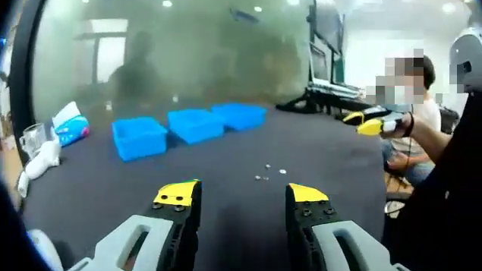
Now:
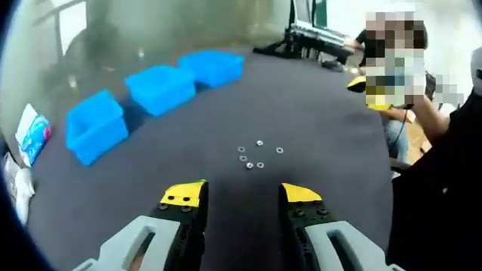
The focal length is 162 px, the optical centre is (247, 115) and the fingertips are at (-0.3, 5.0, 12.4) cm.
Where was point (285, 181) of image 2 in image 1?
[292, 183]
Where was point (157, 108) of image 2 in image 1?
[191, 137]
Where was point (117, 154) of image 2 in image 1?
[153, 160]
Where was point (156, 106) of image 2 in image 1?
[191, 135]
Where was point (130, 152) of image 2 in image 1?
[166, 160]
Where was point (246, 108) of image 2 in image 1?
[263, 145]
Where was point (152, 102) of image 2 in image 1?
[189, 131]
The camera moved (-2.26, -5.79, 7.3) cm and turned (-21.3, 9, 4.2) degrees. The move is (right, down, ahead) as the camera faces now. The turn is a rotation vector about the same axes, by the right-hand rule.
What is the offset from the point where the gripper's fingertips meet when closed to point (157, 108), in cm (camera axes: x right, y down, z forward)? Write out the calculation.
In image 1: (191, 137)
Lens distortion: too large to triangulate
Estimated depth ≈ 27.3 cm
Right of the camera ≈ -17.0 cm
Down from the camera ≈ -1.4 cm
Offset = (right, down, depth) - fingertips = (-17.0, -1.4, 27.3) - (-0.3, 5.0, 12.4) = (-16.7, -6.4, 14.9) cm
Between the fingers? no
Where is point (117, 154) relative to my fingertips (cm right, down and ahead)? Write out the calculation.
In image 1: (153, 160)
Lens distortion: large, but it mostly cancels out here
Without the rotation = (153, 160) rotated by (21.3, -9, -4.2) degrees = (122, 108)
Shift in y = 108 - 154 = -46 px
Pixels from centre = 108 - 115 = -7 px
Depth = (focal length · move down - pixels from centre · move ahead) / shift = (162 · (-5.79) - (-7) · 7.3) / (-46) = (-937.98 - (-51.1)) / (-46) = -886.88 / (-46) = 19.3 cm
Right of the camera ≈ -21.1 cm
Down from the camera ≈ 6.3 cm
Offset = (right, down, depth) - fingertips = (-21.1, 6.3, 19.3) - (-0.3, 5.0, 12.4) = (-20.8, 1.3, 6.9) cm
Between the fingers? no
